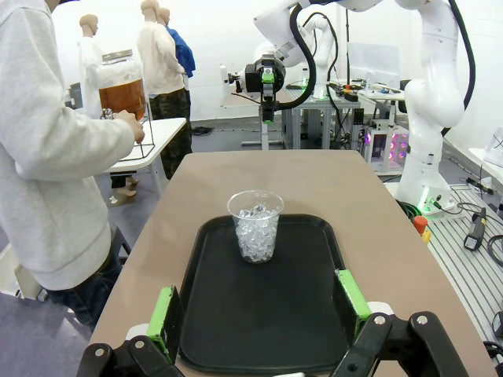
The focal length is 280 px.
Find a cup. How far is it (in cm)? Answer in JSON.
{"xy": [255, 228], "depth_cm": 43.3}
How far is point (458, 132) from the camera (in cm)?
288.9
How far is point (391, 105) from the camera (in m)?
2.59
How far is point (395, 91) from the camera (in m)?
2.36
